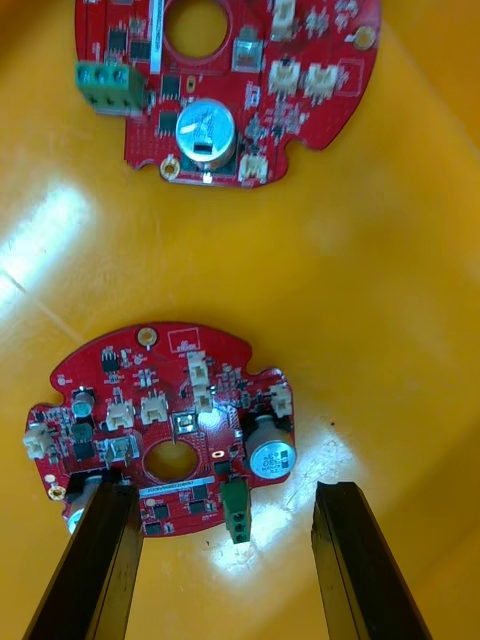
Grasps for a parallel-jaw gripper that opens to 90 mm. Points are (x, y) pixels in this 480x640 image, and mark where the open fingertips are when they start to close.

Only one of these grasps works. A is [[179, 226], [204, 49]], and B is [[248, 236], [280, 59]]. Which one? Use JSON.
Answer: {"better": "A", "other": "slips"}

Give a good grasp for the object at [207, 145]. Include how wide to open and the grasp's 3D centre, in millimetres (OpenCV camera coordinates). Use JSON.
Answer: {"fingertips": [[214, 212], [244, 81]], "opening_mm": 38, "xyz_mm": [0, -49, 118]}

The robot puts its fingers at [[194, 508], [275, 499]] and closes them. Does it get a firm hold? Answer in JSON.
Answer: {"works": true}

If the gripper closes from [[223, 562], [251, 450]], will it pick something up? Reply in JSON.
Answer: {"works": false, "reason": "blocked"}

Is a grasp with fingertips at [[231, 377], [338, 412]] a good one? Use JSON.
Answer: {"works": false, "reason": "slips"}

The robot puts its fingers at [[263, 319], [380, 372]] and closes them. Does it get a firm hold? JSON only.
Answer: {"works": false, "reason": "misses"}

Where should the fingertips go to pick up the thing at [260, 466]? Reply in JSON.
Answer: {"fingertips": [[210, 406], [323, 451]]}

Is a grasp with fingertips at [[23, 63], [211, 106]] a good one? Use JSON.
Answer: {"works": false, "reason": "blocked"}

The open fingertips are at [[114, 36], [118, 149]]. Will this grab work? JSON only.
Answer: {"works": true}

